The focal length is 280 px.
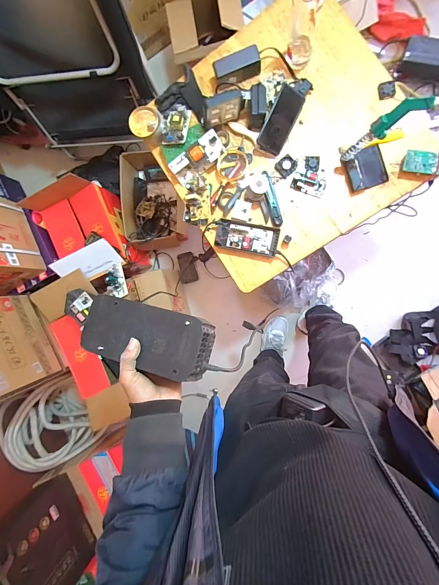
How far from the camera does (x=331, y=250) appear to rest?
1.279 metres

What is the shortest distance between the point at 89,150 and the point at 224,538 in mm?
1581

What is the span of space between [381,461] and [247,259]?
2.079ft

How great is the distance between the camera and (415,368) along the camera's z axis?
1228mm

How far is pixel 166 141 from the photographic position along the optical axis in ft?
2.633

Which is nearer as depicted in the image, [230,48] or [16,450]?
[230,48]

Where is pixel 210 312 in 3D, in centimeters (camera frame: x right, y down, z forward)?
(-4.5, 10.0, 140.9)

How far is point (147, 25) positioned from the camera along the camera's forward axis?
124.8cm

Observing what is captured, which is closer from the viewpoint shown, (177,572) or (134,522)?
(177,572)

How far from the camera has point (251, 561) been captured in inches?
8.09

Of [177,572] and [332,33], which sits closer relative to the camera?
[177,572]

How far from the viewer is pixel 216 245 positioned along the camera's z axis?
832mm

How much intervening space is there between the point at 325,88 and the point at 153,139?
50.4 cm

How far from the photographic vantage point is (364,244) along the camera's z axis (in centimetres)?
125.4

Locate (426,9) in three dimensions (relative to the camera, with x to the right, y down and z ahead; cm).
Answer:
(91.8, -125.7, 124.3)

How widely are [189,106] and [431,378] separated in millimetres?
1301

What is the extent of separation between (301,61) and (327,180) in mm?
334

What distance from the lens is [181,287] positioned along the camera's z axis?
1375 millimetres

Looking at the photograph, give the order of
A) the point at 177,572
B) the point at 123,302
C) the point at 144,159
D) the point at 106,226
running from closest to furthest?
the point at 177,572 → the point at 123,302 → the point at 106,226 → the point at 144,159

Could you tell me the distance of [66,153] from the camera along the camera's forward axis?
1.352m

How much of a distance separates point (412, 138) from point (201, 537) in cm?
94.2

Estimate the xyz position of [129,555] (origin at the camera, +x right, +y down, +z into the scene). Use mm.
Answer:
(-103, 301, 321)

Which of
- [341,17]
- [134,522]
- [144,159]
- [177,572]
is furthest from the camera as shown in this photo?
[144,159]
